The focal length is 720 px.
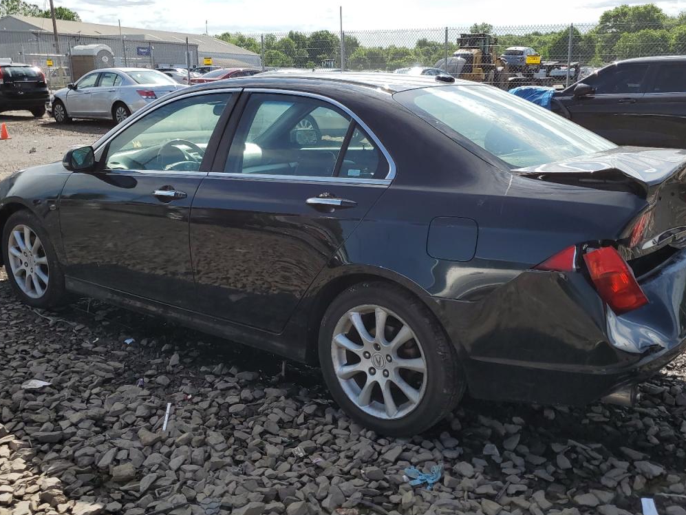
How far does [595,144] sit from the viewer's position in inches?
152

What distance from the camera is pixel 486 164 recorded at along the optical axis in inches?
123

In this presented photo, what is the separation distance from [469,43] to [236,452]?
17.8 meters

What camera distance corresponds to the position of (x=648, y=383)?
3804 mm

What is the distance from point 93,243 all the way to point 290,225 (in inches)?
67.0

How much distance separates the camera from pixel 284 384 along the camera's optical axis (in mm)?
3992

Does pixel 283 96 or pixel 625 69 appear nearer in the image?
pixel 283 96

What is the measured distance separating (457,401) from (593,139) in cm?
175

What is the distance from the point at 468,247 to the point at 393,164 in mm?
584

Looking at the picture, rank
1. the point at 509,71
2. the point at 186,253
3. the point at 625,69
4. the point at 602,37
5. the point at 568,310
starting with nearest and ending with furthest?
the point at 568,310, the point at 186,253, the point at 625,69, the point at 602,37, the point at 509,71

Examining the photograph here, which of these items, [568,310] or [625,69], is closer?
[568,310]

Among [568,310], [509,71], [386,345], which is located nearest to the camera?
[568,310]

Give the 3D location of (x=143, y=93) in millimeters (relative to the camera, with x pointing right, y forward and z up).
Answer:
(-4932, 17969, 4061)

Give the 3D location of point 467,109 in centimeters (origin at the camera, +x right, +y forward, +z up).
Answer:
(63, 364, 75)

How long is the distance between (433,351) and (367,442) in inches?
22.8

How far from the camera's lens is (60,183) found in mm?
4809

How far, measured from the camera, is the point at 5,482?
10.2ft

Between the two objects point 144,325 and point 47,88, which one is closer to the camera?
point 144,325

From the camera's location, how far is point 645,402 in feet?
11.9

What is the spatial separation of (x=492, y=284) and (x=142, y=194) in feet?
7.50

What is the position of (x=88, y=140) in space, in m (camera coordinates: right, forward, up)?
(-5.59, 16.00, 2.58)

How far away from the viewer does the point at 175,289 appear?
13.7ft

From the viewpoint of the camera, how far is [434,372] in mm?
3110
